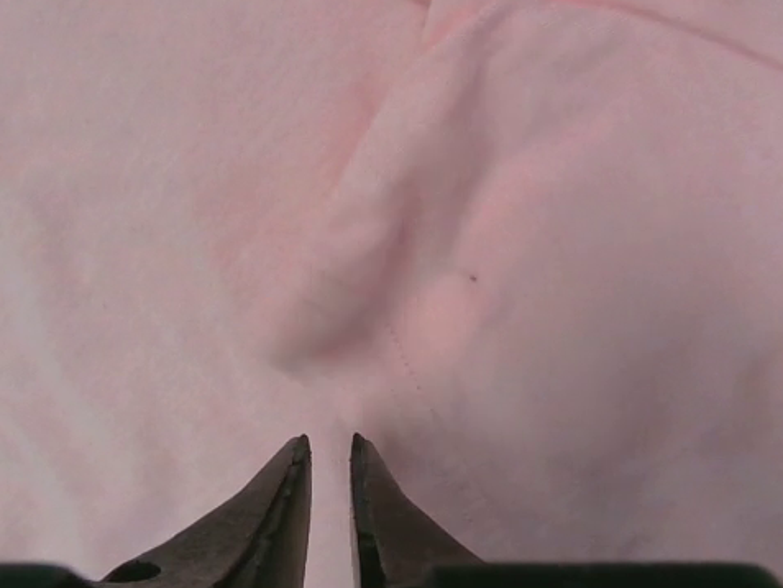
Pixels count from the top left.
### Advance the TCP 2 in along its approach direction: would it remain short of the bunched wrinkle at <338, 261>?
no

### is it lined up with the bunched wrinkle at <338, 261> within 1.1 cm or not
no

